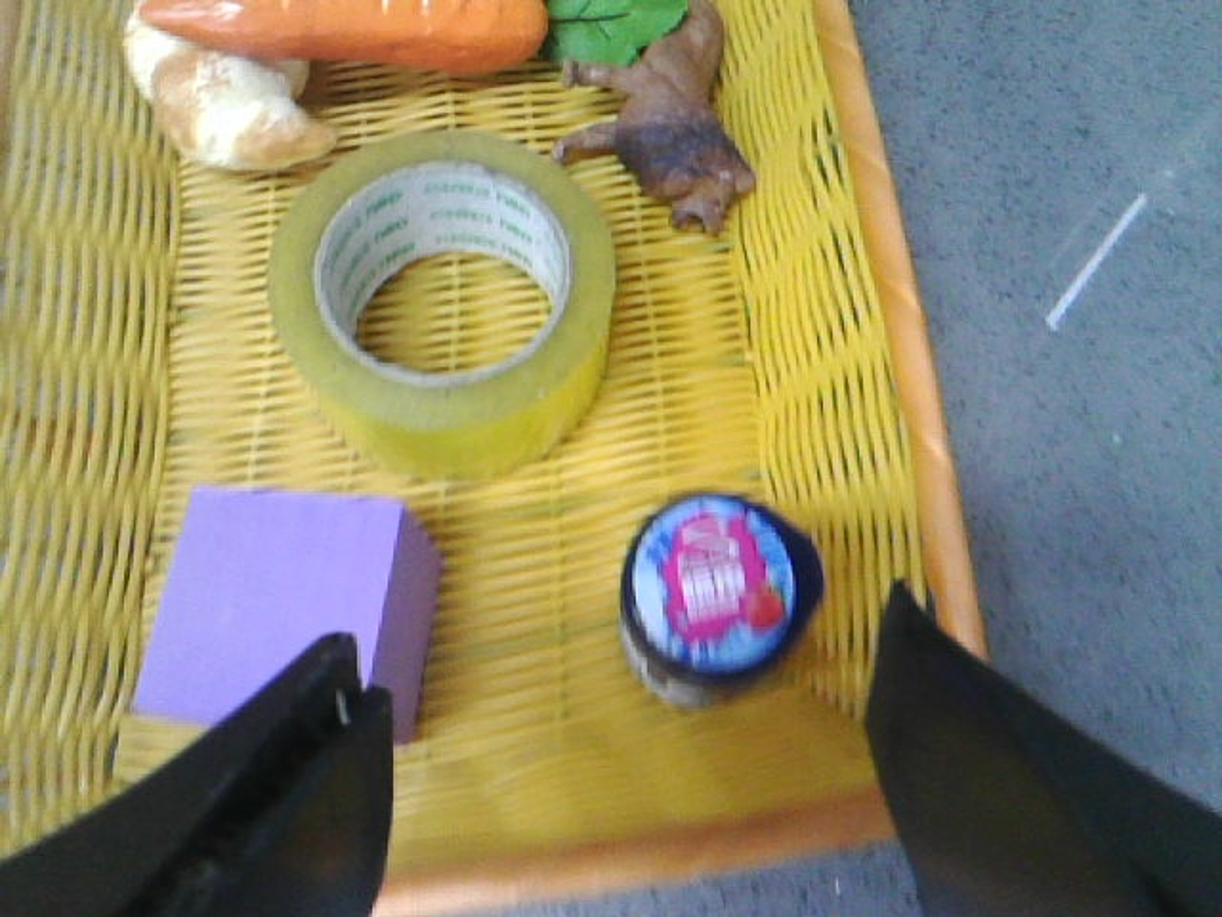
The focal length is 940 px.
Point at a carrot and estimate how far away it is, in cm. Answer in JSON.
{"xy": [451, 37], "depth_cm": 35.2}
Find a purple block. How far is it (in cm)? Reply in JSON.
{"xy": [273, 568], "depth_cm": 25.4}
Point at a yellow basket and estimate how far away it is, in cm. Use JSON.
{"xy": [770, 371], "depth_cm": 33.5}
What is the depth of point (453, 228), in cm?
34.7
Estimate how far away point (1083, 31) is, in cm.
41.8
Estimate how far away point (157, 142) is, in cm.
36.6
